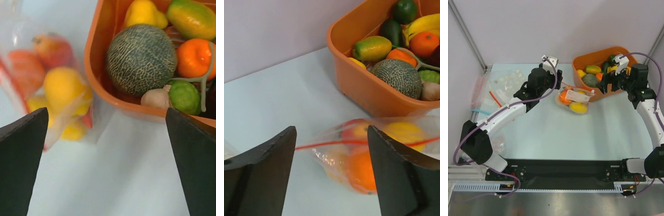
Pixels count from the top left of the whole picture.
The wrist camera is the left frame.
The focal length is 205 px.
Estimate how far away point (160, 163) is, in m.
0.373
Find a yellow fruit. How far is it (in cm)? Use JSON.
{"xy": [63, 88], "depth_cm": 29.9}
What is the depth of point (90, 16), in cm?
51.9
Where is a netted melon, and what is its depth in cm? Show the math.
Location: (139, 59)
Edges: (107, 72), (173, 45)
Span in pixels = sqrt((173 - 107)^2 + (72 - 45)^2) = 71 px
Real span: about 11.5 cm
Depth = focal length * real span / span in pixels = 205 * 11.5 / 71 = 33.2 cm
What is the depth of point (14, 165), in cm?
9.6
